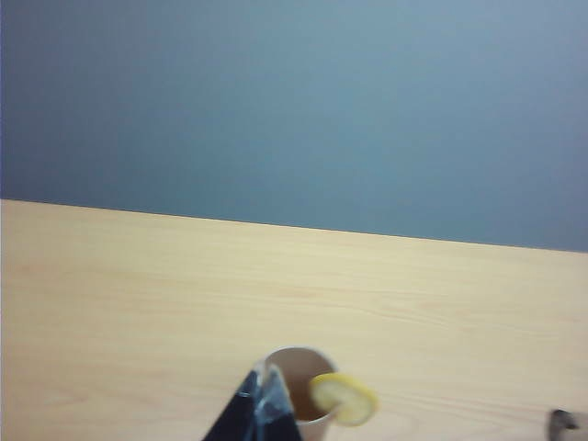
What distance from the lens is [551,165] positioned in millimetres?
668

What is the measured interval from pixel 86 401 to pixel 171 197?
39.3 centimetres

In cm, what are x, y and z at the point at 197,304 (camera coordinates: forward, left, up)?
(54.7, 13.6, -10.9)

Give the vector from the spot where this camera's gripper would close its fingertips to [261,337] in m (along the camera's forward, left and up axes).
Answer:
(0.409, 0.040, -0.102)

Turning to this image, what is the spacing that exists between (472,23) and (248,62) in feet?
1.042

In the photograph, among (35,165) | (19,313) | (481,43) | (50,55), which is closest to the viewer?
(19,313)

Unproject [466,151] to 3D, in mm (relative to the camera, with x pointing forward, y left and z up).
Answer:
(664, -261, 112)

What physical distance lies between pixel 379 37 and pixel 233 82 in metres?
0.223

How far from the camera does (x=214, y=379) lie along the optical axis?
0.446 metres

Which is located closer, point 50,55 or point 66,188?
point 50,55

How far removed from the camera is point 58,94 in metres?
0.659

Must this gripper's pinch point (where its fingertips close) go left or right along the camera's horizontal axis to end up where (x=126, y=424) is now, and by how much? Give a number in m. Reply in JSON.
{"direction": "left", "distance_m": 0.156}

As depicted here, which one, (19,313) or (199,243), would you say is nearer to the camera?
(19,313)

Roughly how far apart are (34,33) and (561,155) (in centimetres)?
82.4

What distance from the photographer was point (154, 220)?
0.731 meters

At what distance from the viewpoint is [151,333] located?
497 mm

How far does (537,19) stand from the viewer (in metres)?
0.566

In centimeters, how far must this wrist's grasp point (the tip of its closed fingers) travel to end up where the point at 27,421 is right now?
41.3

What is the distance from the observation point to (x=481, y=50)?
590 mm

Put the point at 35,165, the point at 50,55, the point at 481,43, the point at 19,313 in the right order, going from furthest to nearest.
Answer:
the point at 35,165
the point at 50,55
the point at 481,43
the point at 19,313

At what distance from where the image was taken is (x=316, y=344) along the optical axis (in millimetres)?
500

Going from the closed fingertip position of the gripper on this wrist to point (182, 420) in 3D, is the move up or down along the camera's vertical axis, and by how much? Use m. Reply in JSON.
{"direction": "down", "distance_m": 0.153}

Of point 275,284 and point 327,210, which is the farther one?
point 327,210

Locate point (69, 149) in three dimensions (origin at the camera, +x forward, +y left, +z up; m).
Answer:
(0.704, 0.390, 0.121)

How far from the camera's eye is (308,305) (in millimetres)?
561

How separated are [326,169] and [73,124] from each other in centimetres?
41.8

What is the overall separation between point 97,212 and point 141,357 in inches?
14.53
